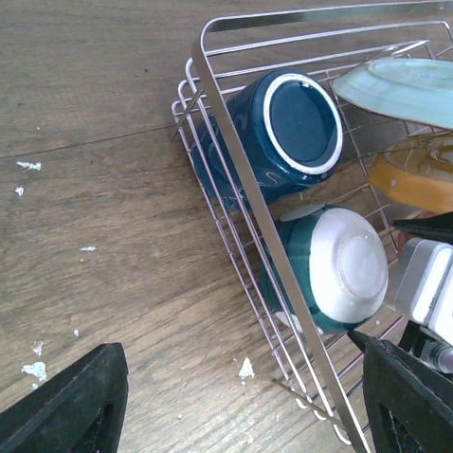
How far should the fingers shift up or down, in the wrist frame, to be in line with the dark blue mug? up by 1.0 in
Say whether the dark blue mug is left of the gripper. no
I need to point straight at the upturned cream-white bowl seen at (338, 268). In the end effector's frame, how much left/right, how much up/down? right by 2.7 in and down by 2.7 in
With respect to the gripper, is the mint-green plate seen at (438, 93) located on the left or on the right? right
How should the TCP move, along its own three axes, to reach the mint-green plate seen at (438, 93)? right by 6.3 in, up by 1.8 in and forward by 9.9 in
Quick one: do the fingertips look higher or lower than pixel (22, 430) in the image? higher
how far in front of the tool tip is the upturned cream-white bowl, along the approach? 6.3 in
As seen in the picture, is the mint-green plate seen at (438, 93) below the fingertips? no
